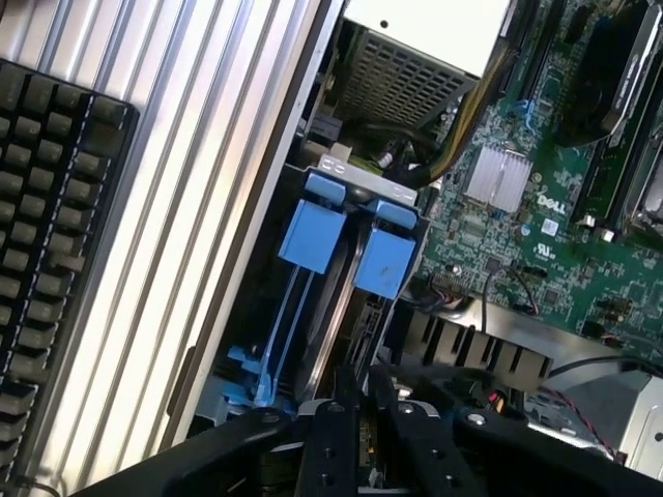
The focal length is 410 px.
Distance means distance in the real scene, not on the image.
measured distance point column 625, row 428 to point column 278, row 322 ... 9.4 in
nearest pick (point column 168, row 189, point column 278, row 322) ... point column 278, row 322
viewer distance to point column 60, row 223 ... 10.9 in
